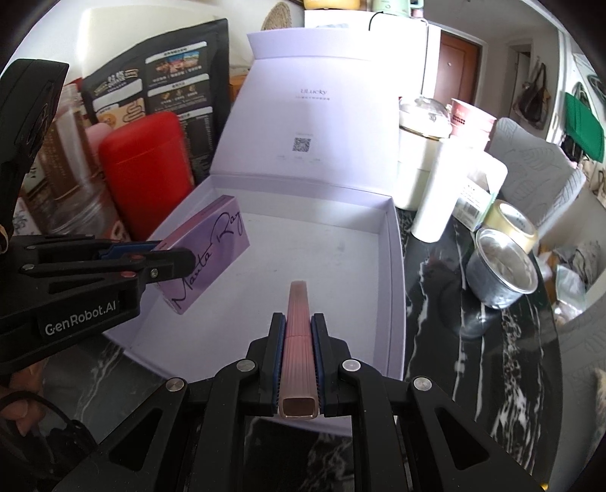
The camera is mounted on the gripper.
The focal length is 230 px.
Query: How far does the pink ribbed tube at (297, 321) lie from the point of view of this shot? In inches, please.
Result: approx. 4.4in
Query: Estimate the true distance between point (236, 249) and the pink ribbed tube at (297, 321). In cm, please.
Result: approx. 10.5cm
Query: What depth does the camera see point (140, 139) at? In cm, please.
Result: approx. 16.0cm
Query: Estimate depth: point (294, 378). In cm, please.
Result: approx. 7.3cm
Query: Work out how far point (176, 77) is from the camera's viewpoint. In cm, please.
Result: approx. 20.6cm
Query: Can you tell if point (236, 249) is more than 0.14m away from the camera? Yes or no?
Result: yes
